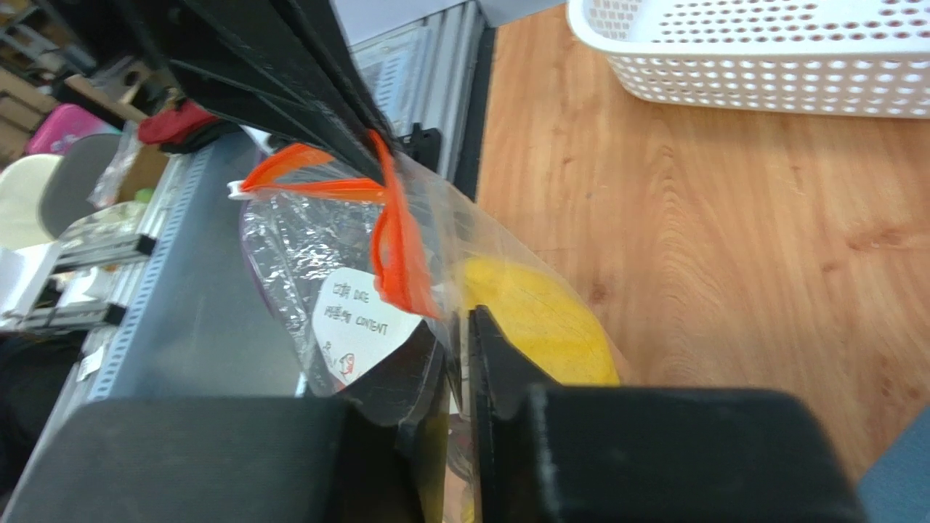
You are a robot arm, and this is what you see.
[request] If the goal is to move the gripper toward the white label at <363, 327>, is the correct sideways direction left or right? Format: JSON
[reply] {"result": "left"}
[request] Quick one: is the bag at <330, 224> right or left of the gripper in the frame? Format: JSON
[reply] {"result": "left"}
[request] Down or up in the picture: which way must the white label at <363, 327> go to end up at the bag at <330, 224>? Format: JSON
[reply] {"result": "up"}
